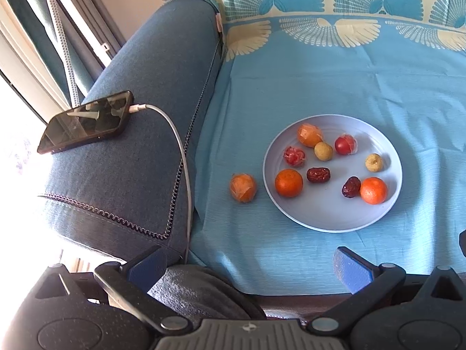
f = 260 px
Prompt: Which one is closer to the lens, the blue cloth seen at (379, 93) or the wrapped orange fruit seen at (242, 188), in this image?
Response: The closer one is the wrapped orange fruit.

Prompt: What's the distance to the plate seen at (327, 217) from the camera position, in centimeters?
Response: 32.2 cm from the camera.

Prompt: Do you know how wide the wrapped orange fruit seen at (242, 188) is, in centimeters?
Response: It measures about 3.7 cm.

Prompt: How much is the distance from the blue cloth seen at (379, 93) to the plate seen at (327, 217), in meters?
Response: ~0.280 m

